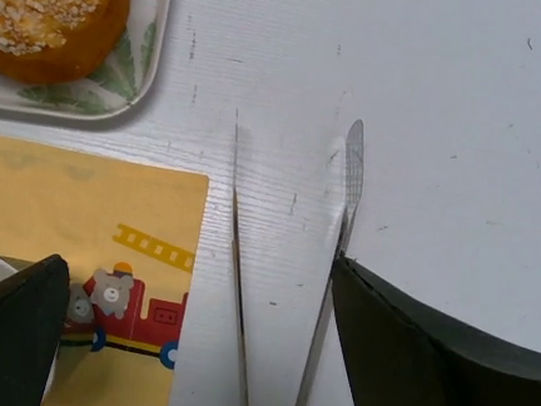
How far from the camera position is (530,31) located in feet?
1.271

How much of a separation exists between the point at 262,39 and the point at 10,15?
171mm

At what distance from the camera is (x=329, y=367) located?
0.330 meters

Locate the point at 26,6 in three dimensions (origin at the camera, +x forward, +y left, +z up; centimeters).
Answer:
(25.8, 13.4, 10.8)

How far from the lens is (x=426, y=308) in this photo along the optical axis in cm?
10.4

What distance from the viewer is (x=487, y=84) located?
1.235 ft

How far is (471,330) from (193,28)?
31.4 centimetres

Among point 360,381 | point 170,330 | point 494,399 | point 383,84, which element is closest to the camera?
point 494,399

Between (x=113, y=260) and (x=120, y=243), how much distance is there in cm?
1.2

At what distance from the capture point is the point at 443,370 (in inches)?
3.15

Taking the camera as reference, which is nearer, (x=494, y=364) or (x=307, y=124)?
(x=494, y=364)

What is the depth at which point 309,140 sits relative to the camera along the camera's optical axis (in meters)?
0.352

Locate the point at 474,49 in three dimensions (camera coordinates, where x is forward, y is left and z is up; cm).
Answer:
(37.9, -14.9, 11.3)

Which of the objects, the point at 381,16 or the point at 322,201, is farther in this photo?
the point at 381,16

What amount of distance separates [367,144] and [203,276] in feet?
0.486

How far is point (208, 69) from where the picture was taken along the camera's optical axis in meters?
0.350

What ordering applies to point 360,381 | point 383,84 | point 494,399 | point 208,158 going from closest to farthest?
point 494,399 → point 360,381 → point 208,158 → point 383,84

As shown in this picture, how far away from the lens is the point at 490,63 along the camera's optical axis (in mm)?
379

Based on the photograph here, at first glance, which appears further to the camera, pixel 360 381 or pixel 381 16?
pixel 381 16

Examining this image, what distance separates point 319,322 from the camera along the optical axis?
33.4 centimetres

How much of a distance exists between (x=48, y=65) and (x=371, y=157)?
0.739 ft

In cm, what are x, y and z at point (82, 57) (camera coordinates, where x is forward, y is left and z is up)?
(30.4, 12.0, 9.3)

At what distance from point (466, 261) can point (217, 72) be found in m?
0.220
